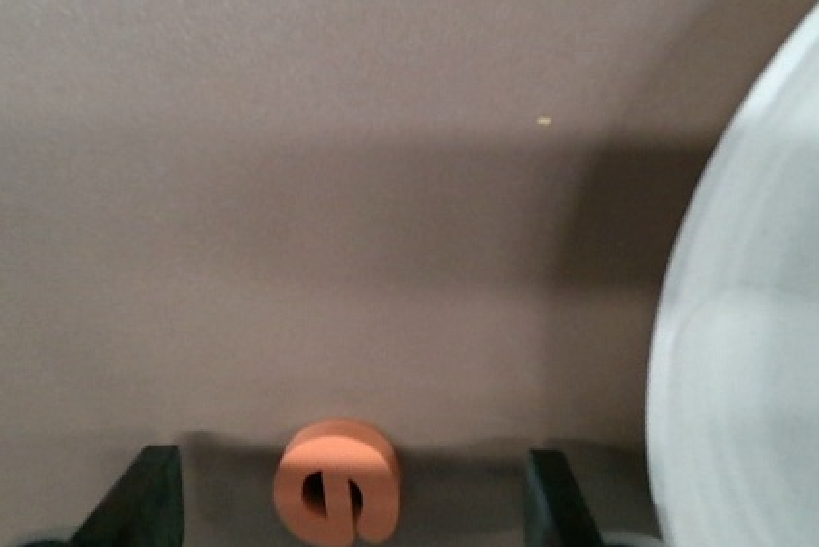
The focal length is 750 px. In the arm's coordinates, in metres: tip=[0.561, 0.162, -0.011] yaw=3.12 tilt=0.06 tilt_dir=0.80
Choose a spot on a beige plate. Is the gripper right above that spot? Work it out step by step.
Beige plate: pixel (752, 248)
Going straight down, the gripper lands at: (359, 482)
Gap right in the image: about 0.077 m
Gap up in the image: about 0.055 m
Image right, in the arm's axes = (cos(yaw), sin(yaw)) = (cos(3.12), sin(3.12)) = (-1.000, 0.022)
Image up, in the arm's axes = (-sin(yaw), cos(yaw)) = (-0.022, -1.000)
Move = gap right * image right + gap up * image up = 0.077 * (-1.000, 0.022) + 0.055 * (-0.022, -1.000) = (-0.078, -0.053) m
New position = tip + move = (0.561, 0.162) + (-0.078, -0.053) = (0.483, 0.109) m
Length of the move = sqrt((-0.078)^2 + (-0.053)^2) = 0.094 m
Lined up (within 0.02 m)? 0.094 >= 0.02, so no
